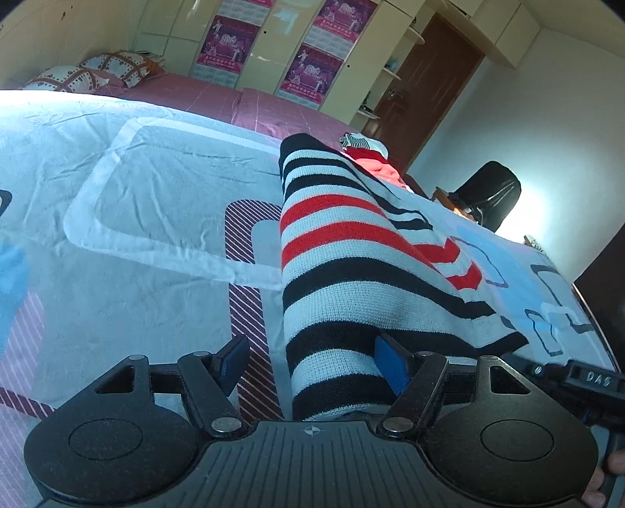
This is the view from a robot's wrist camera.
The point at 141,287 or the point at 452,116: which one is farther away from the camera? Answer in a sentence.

The point at 452,116 lies farther out.

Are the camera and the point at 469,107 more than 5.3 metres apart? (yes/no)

no

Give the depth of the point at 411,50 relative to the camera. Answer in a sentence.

That's 2.35 metres.

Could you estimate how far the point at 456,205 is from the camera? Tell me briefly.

2.40 metres, roughly.

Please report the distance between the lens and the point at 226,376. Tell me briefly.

About 0.10 metres.

